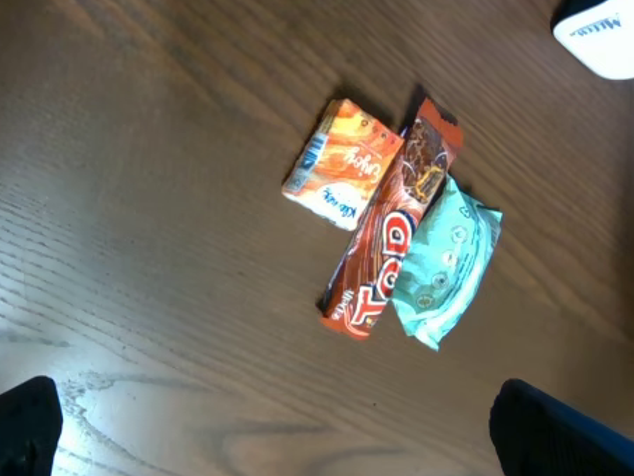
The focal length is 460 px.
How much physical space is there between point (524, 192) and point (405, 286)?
0.474ft

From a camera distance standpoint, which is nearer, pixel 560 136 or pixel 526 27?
pixel 526 27

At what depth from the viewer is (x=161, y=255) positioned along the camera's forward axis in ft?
0.969

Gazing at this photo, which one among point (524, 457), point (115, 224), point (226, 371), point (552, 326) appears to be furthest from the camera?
point (552, 326)

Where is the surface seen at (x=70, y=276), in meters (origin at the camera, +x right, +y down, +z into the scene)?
(-0.157, 0.025, 0.275)

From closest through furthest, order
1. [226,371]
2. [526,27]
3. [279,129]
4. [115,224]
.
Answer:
[115,224]
[279,129]
[226,371]
[526,27]

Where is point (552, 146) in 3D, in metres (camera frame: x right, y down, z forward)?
(0.197, -0.077, 0.403)

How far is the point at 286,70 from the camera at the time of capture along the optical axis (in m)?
0.300

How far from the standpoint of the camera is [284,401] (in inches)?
14.11

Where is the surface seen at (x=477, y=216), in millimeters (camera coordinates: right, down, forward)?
(118, -16, 349)

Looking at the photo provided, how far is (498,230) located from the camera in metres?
0.372

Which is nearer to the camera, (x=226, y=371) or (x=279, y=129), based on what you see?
(x=279, y=129)

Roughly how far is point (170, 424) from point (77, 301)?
116 millimetres

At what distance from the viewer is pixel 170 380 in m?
0.317

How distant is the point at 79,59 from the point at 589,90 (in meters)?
0.397

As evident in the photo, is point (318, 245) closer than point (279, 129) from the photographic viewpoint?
No

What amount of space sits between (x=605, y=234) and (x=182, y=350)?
1.312 ft

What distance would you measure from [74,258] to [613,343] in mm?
520

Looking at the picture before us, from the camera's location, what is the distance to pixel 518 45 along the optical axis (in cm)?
36.5

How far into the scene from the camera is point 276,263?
0.329m

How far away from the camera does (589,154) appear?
42.1 cm

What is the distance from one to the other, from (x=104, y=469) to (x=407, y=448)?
10.30 inches

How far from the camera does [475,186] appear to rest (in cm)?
38.1
